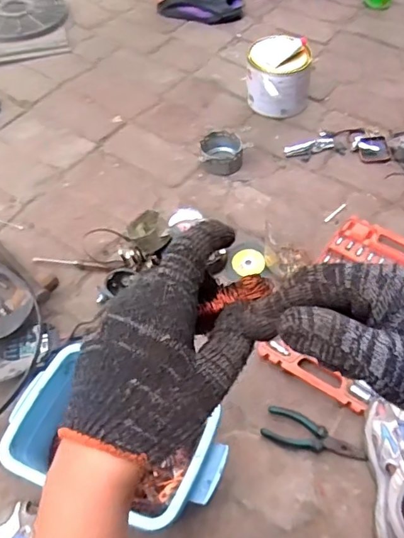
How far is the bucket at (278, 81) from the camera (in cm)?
126.8
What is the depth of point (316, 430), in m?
0.844
